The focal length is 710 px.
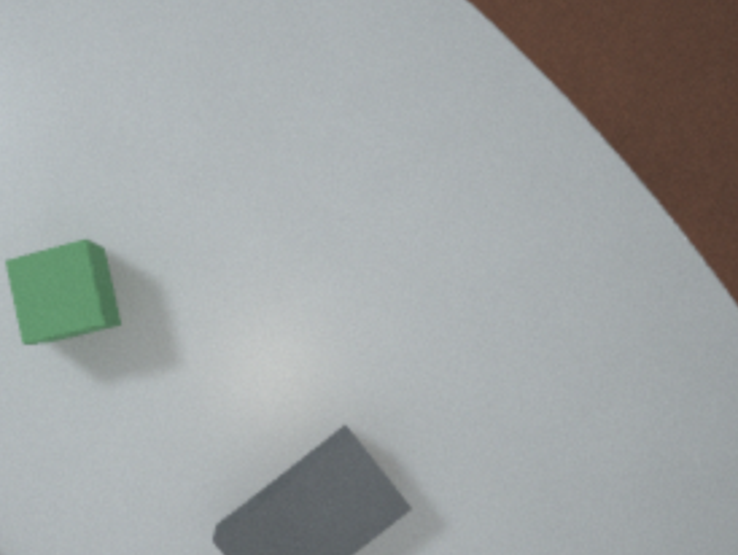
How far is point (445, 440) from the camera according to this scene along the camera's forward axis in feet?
0.93

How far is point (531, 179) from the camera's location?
0.29m

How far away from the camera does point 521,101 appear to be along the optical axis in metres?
0.30

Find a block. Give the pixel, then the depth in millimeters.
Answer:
(311,518), 249 millimeters

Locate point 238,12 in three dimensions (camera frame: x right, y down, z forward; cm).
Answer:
(-5.1, -11.3, 28.2)

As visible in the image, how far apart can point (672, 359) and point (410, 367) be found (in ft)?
0.40

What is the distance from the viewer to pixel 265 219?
277 mm

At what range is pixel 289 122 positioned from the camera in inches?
11.07

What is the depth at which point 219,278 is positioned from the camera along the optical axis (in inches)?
10.73

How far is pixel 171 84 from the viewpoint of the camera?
0.28 metres

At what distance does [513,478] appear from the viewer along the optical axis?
0.28 meters

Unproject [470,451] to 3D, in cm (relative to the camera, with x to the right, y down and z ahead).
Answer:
(4.3, 7.0, 28.3)
